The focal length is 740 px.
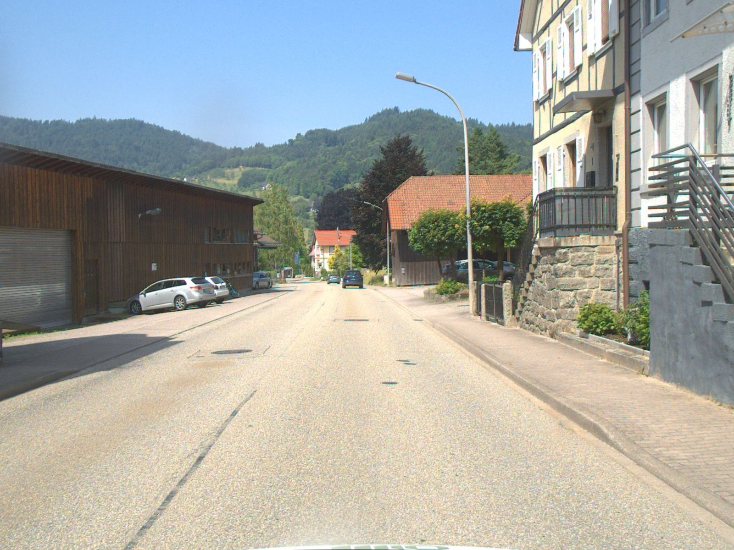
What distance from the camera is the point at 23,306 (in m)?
31.2

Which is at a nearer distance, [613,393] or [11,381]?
[613,393]

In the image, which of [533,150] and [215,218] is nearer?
[533,150]

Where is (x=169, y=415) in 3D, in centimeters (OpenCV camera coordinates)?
(-218, 148, 811)

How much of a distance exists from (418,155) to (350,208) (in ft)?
29.2

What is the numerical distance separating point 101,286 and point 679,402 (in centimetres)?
3321

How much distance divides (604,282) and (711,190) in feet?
16.3

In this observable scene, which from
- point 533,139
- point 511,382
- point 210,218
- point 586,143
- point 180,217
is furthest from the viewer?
point 210,218

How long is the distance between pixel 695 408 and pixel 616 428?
3.91ft

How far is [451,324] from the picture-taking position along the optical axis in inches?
789

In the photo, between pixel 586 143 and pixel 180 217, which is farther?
pixel 180 217

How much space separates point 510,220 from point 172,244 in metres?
26.8

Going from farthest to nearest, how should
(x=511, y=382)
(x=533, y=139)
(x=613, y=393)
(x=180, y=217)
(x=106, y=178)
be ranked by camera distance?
(x=180, y=217), (x=106, y=178), (x=533, y=139), (x=511, y=382), (x=613, y=393)

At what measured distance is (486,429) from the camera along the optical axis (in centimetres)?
744

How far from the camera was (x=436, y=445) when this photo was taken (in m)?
6.62

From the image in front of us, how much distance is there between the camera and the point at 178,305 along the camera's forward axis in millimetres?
34851

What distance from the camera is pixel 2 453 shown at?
656cm

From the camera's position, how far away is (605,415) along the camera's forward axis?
749 cm

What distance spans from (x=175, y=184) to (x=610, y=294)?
33228mm

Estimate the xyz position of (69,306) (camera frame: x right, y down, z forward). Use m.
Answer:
(-13.99, 1.42, 34.53)

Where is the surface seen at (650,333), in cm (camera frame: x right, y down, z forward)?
(395, 78, 1042)

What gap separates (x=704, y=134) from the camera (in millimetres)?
11604

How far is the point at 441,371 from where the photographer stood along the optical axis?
11594 mm
